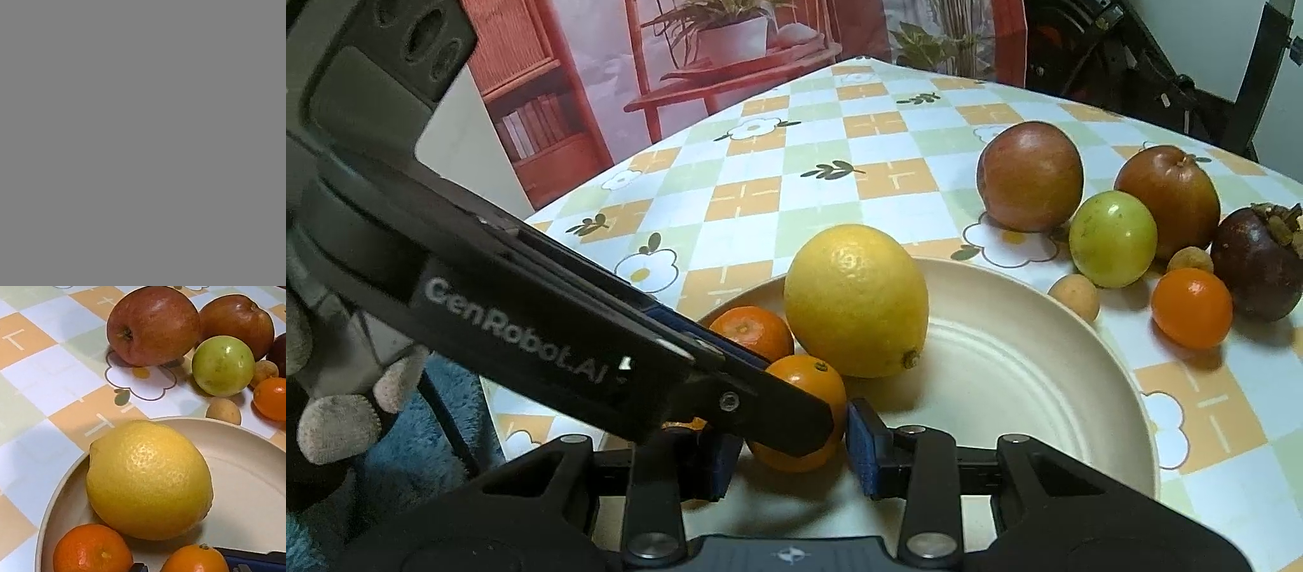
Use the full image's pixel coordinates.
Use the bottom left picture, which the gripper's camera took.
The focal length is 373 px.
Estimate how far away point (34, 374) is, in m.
0.228
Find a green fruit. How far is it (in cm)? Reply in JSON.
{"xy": [223, 366], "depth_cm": 25.4}
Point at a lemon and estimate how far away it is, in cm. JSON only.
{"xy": [150, 480], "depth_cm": 15.8}
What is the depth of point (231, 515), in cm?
22.1
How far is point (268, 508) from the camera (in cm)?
23.3
